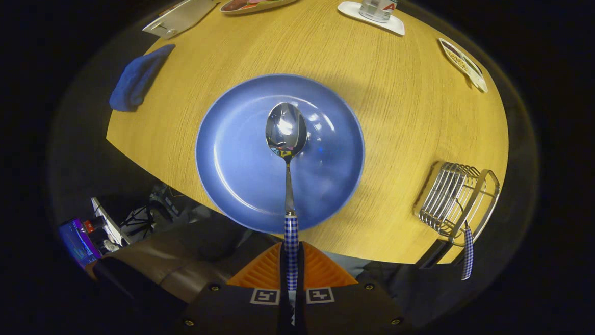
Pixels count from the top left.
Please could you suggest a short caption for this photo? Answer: Gripper holding a spoon over a blue plate
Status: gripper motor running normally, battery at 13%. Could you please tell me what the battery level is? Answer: It is 13%.
please estimate depth for the round wooden table located at column 396, row 116
Answer in centimetres. Answer: It's 19.7 cm away.
From the camera's point of view, which is nearer: pixel column 199, row 232 or the spot located at column 287, row 136? Answer: The spot located at column 287, row 136 is the nearer one.
Checking: how far is the blue plate located at column 233, row 162 from my camera right now? Answer in centimetres. Answer: Close to 21.9 cm.
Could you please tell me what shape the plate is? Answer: The plate is round.
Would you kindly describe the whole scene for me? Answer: A gripper holds a spoon with a checkered handle over a blue plate on a wooden table. A metal wire rack stands to the right, and a dark blue cloth-like item lies near the left edge. A few other items sit along the far side of the table.
